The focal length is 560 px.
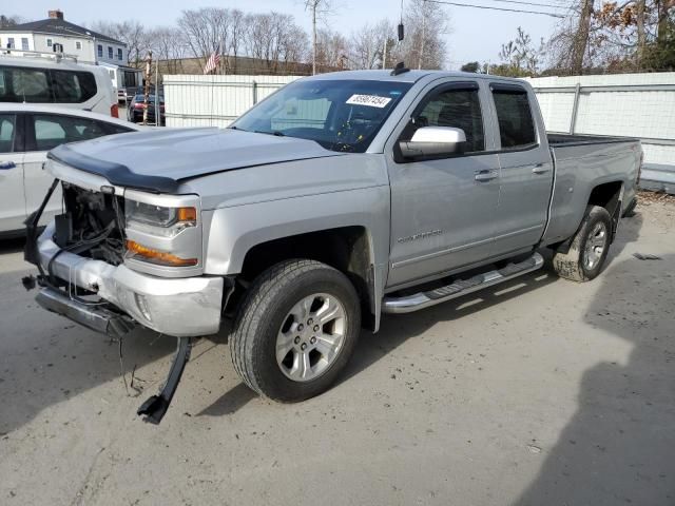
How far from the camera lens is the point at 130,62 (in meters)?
76.2

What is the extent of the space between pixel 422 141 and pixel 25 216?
14.6ft

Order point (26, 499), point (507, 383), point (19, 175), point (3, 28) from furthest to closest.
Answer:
point (3, 28)
point (19, 175)
point (507, 383)
point (26, 499)

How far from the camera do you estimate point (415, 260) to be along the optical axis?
3801mm

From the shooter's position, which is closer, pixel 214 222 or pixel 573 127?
pixel 214 222

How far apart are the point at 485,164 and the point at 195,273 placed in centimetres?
238

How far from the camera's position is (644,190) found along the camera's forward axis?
11523 millimetres

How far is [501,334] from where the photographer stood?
180 inches

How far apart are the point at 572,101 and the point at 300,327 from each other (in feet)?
39.7

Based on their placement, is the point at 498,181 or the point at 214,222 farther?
the point at 498,181

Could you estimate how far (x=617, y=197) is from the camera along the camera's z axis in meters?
6.18

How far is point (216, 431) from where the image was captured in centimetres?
311

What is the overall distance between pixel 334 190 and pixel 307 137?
71 centimetres

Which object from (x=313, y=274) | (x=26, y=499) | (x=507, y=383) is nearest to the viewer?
(x=26, y=499)

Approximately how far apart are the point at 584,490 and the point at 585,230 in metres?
3.47

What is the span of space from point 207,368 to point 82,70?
288 inches

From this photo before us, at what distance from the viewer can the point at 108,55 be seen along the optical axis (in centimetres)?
7644

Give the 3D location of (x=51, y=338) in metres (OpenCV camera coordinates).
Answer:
(-2.07, 0.62, 4.08)

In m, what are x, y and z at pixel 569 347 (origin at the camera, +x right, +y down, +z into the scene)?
(1.81, 0.74, 4.41)

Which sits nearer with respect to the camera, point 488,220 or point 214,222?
point 214,222

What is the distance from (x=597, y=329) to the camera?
4.78 meters

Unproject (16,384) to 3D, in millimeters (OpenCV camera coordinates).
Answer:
(-1977, 808, 3475)

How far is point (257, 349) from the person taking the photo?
3025 mm
